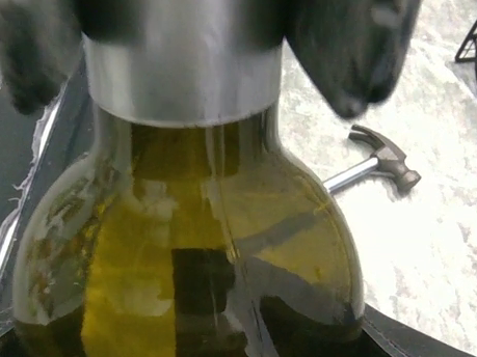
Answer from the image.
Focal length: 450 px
Is the hammer at 385,164 inside the sphere of radius 610 mm centered on the gripper fingertips?
(A) Yes (B) No
A
The hammer at 385,164 is fixed in place; which horizontal direction should the wine bottle at 188,304 be shifted to reach it?
(A) right (B) left
A
The wine bottle at 188,304 stays put; to reach it, must the hammer at 385,164 move farther from the camera or closer to it?
(A) farther (B) closer
B
To head to the wine bottle at 188,304, should the hammer at 385,164 move down or up in the image?
(A) up (B) down
B
